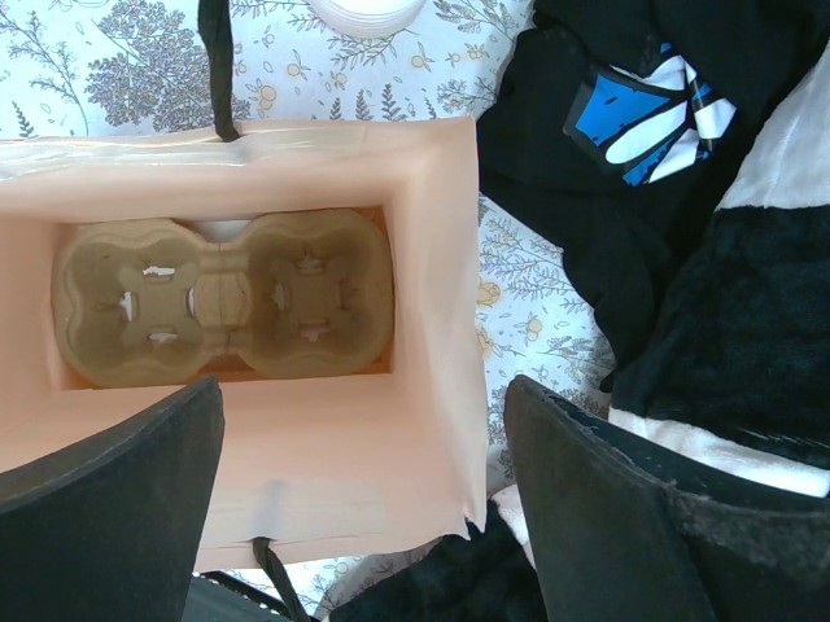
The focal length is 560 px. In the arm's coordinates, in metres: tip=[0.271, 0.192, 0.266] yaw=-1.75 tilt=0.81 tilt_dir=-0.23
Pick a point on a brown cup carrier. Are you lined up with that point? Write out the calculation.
Brown cup carrier: at (274, 298)
Where the gripper would land if lowered straight down: (347, 320)
Error right in the picture ≈ -0.051 m
Error up in the picture ≈ 0.015 m
Picture right, in the arm's axes = (cos(yaw), sin(yaw)) = (cos(-1.75), sin(-1.75)) = (-0.178, -0.984)
Picture up, in the arm's axes = (-sin(yaw), cos(yaw)) = (0.984, -0.178)
Move = error right × picture right + error up × picture up = -0.051 × (-0.178, -0.984) + 0.015 × (0.984, -0.178) = (0.024, 0.048) m
New position = tip + move = (0.271, 0.192) + (0.024, 0.048) = (0.295, 0.240) m
Length of the move = √(0.024² + 0.048²) = 0.054 m
Lined up (within 0.02 m)? 0.054 ≥ 0.02, so no
